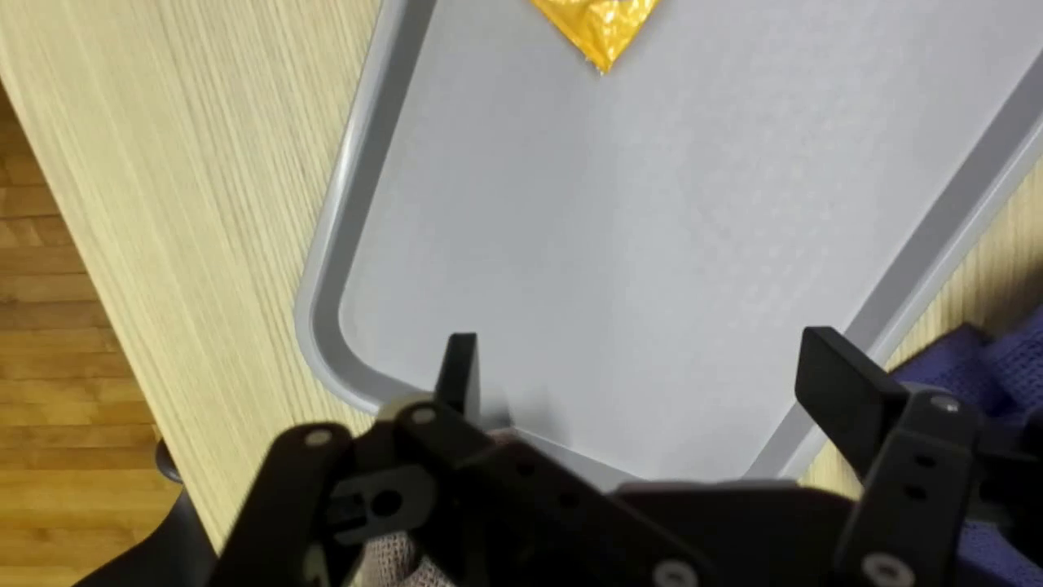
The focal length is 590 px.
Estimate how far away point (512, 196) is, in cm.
31.5
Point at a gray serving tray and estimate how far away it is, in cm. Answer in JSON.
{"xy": [570, 245], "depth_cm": 32.2}
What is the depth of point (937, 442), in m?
0.095
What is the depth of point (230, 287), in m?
0.351
